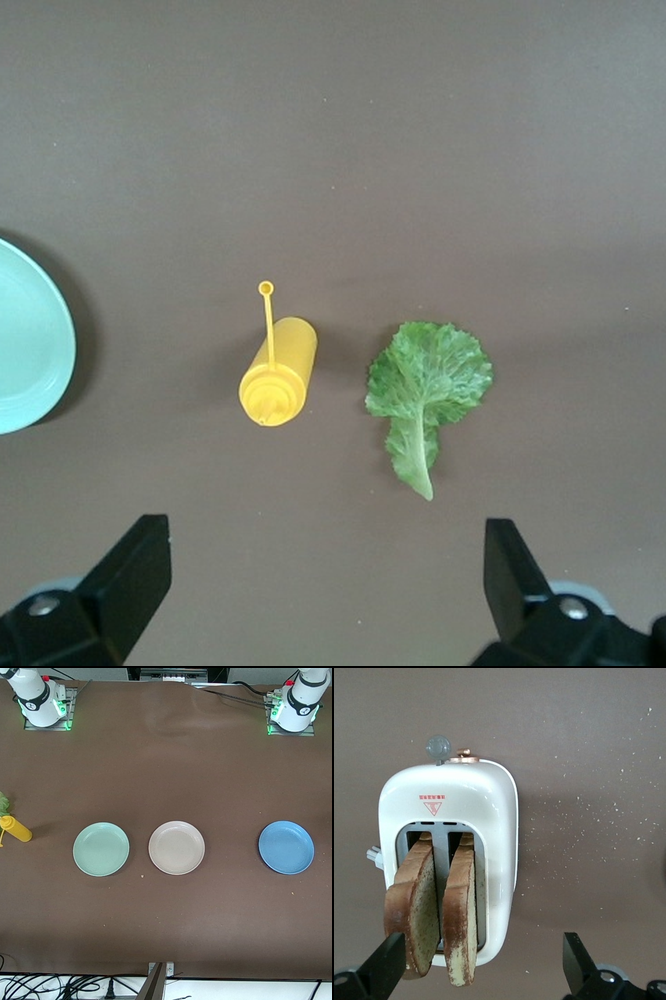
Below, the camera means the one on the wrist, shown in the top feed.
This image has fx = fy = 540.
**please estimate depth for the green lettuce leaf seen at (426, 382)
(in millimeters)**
507 mm.

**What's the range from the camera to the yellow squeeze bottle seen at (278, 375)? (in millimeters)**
376 mm.

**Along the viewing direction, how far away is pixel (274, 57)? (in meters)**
0.454 m.

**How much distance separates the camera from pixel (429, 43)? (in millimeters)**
446 mm.

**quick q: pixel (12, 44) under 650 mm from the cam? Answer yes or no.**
Yes.

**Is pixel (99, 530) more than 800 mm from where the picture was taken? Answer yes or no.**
No.

